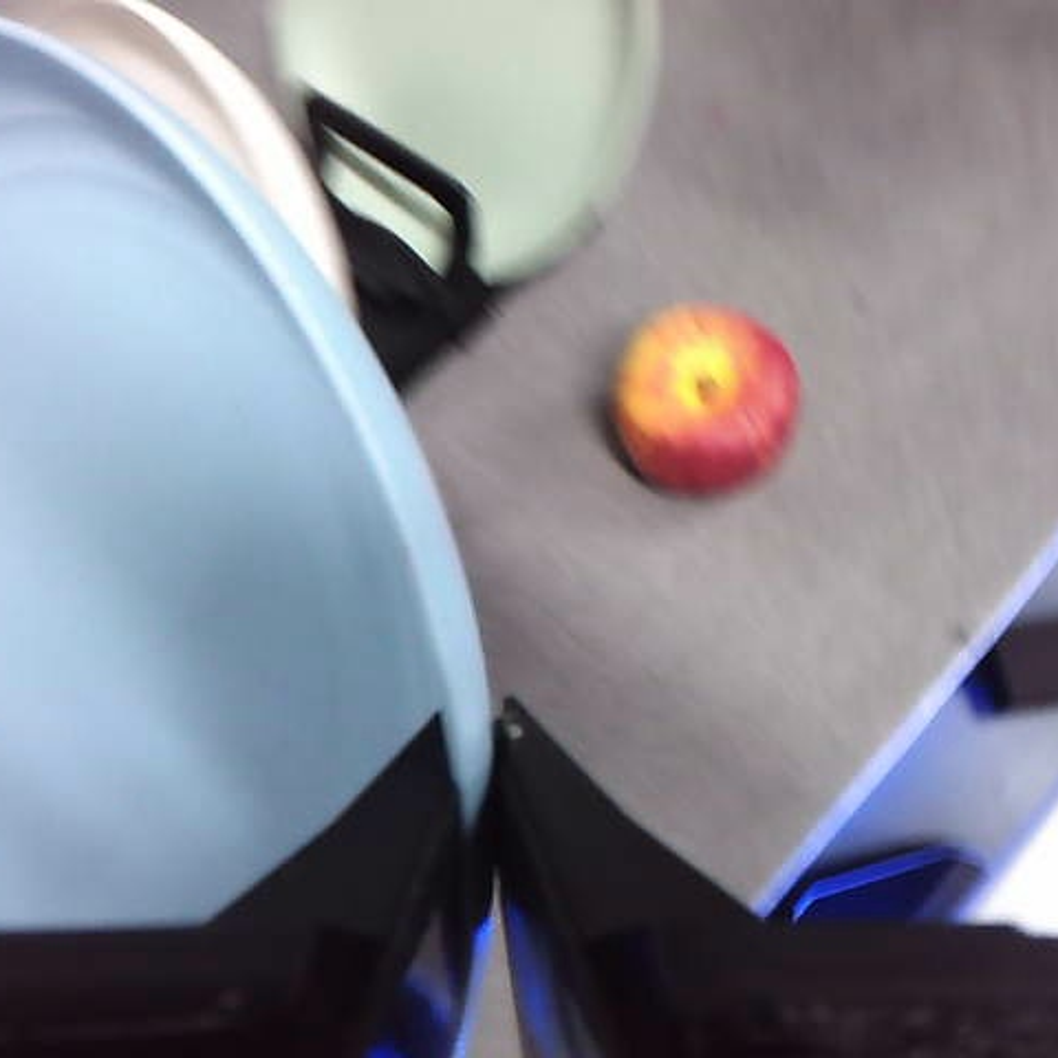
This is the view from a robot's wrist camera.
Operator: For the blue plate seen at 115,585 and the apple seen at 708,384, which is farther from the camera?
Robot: The apple.
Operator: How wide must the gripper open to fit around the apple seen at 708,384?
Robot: 7.4 centimetres.
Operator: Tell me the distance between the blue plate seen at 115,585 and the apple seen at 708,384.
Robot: 28.7 centimetres.
